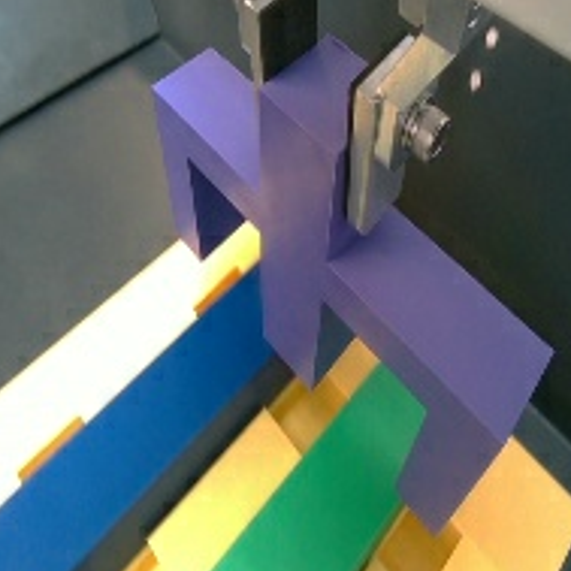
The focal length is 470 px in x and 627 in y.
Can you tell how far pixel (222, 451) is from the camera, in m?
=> 0.233
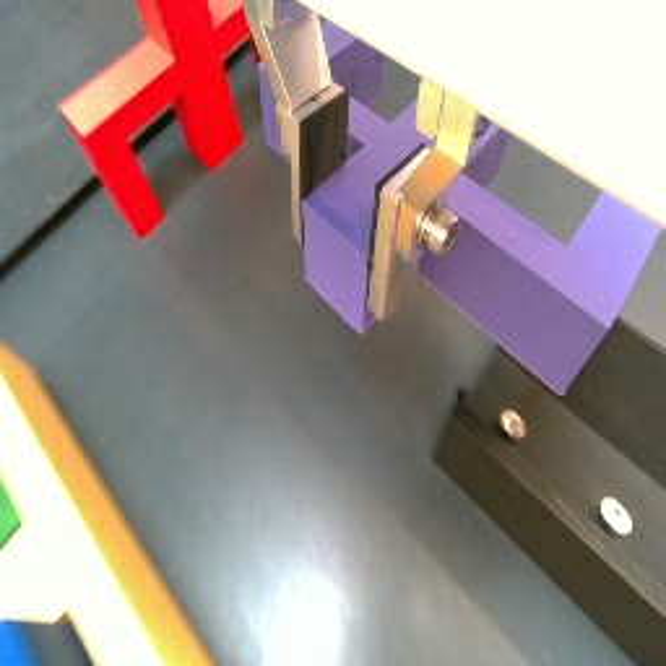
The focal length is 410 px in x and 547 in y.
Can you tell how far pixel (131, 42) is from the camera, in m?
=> 0.304
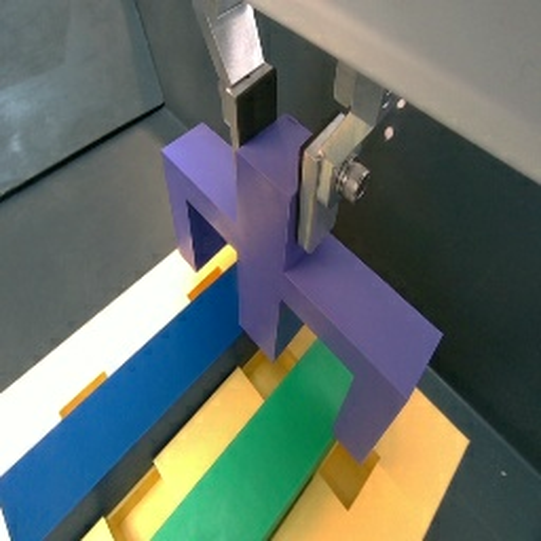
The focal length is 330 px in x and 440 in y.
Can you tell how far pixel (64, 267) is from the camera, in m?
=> 0.336
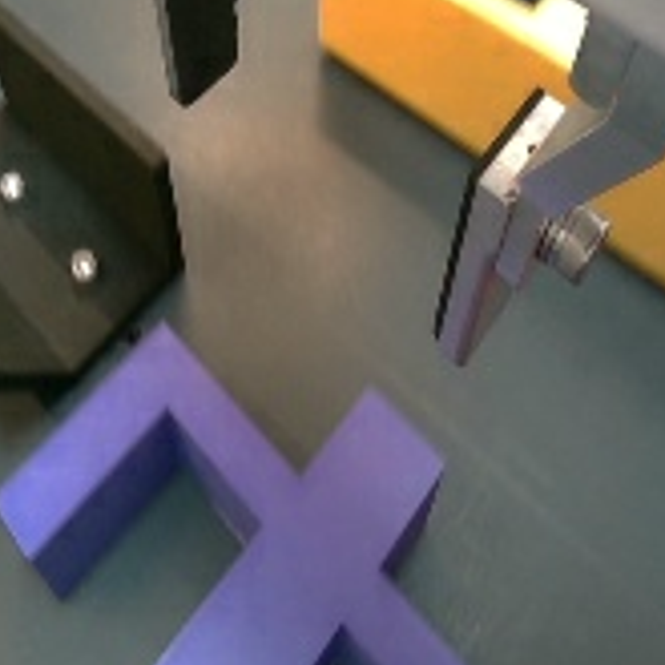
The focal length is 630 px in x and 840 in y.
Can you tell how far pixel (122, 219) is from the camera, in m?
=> 0.258
